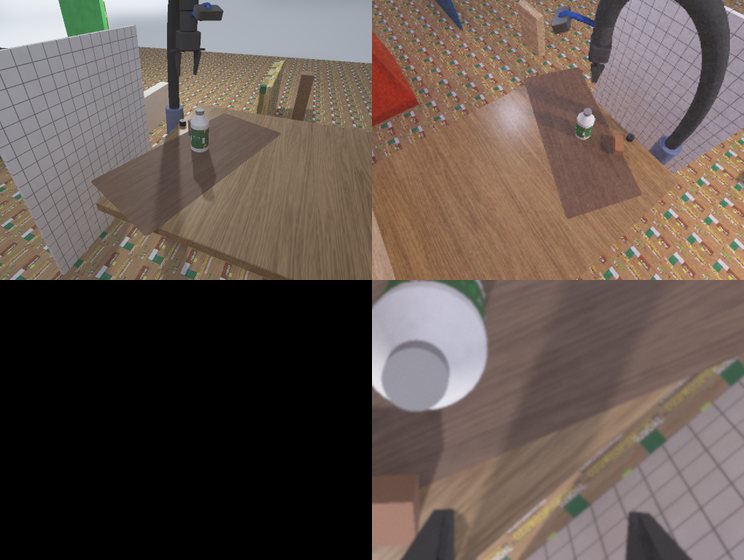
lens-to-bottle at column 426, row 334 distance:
0.314 metres.
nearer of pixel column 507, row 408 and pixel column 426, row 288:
Pixel column 426, row 288.
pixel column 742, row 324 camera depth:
0.472 metres.
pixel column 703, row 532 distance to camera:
0.946 metres.
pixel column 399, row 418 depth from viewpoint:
0.470 metres.
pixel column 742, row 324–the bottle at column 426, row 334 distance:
0.245 metres.
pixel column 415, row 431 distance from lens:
0.475 metres.
